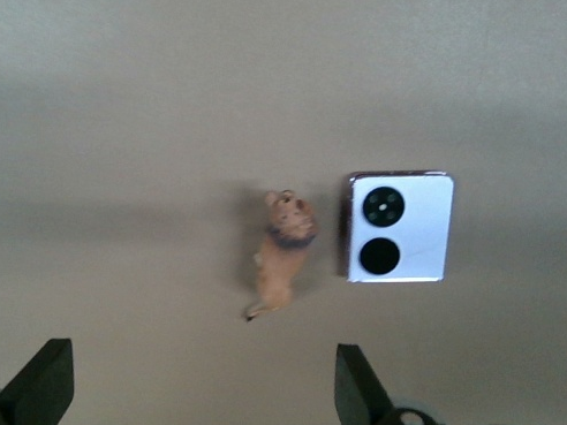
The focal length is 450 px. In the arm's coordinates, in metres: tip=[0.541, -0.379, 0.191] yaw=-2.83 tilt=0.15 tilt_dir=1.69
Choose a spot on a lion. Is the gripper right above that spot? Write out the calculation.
Lion: at (292, 229)
Going straight down, the gripper lands at: (226, 222)
Offset right in the picture ≈ 0.044 m
Offset up in the picture ≈ 0.015 m
Picture right, in the arm's axes = (cos(yaw), sin(yaw)) = (cos(-2.83), sin(-2.83)) = (-0.952, -0.307)
Picture up, in the arm's axes = (-sin(yaw), cos(yaw)) = (0.307, -0.952)
Move = offset right × picture right + offset up × picture up = 0.044 × (-0.952, -0.307) + 0.015 × (0.307, -0.952) = (-0.037, -0.028) m
New position = tip + move = (0.541, -0.379) + (-0.037, -0.028) = (0.504, -0.407) m
Length of the move = √((-0.037)² + (-0.028)²) = 0.046 m
Lined up (within 0.02 m)? 0.046 ≥ 0.02, so no
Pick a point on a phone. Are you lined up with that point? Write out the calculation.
Phone: at (397, 212)
Going straight down, the gripper lands at: (226, 222)
Offset right in the picture ≈ 0.126 m
Offset up in the picture ≈ 0.011 m
Picture right, in the arm's axes = (cos(yaw), sin(yaw)) = (cos(-2.83), sin(-2.83)) = (-0.952, -0.307)
Picture up, in the arm's axes = (-sin(yaw), cos(yaw)) = (0.307, -0.952)
Move = offset right × picture right + offset up × picture up = 0.126 × (-0.952, -0.307) + 0.011 × (0.307, -0.952) = (-0.117, -0.049) m
New position = tip + move = (0.541, -0.379) + (-0.117, -0.049) = (0.424, -0.428) m
Length of the move = √((-0.117)² + (-0.049)²) = 0.127 m
Lined up (within 0.02 m)? 0.127 ≥ 0.02, so no
